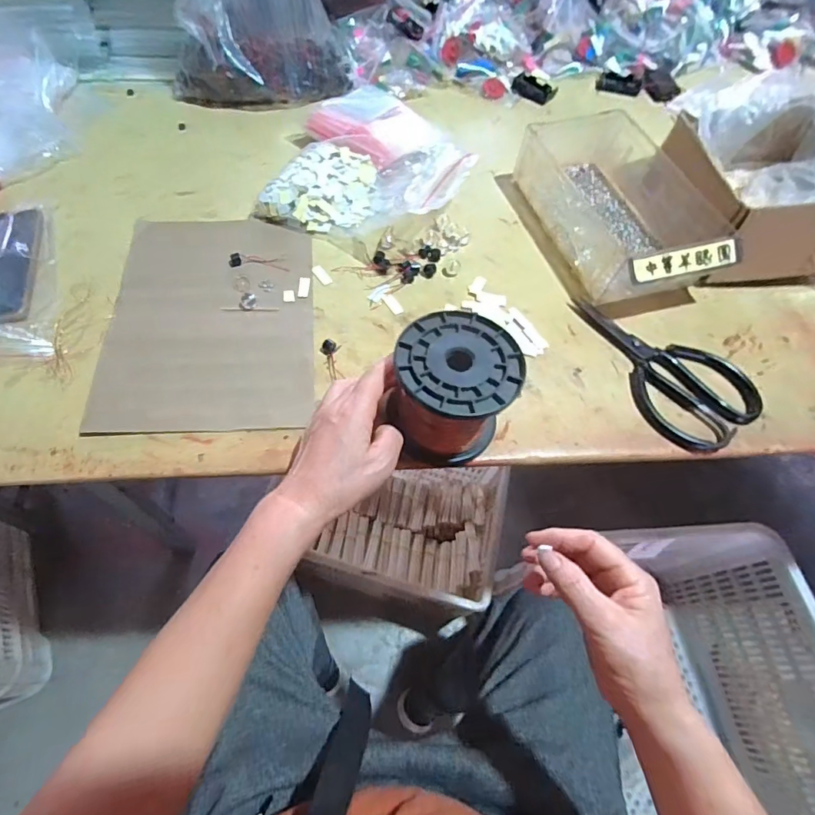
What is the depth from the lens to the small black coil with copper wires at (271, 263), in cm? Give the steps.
Edge pixels: (228, 264), (288, 268)
Actual span across the line of sight ≈ 6.6 cm
Span in pixels = sqrt((288 - 228)^2 + (268 - 264)^2) = 60 px
Focal length ≈ 470 px
Distance from the camera = focal length * actual span / span in pixels = 470 * 6.6 / 60 = 51.7 cm
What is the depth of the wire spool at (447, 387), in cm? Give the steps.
Edge pixels: (455, 309), (455, 464)
Actual span across the line of sight ≈ 12.9 cm
Span in pixels = 464 - 309 = 155 px
Distance from the camera = focal length * actual span / span in pixels = 470 * 12.9 / 155 = 39.1 cm
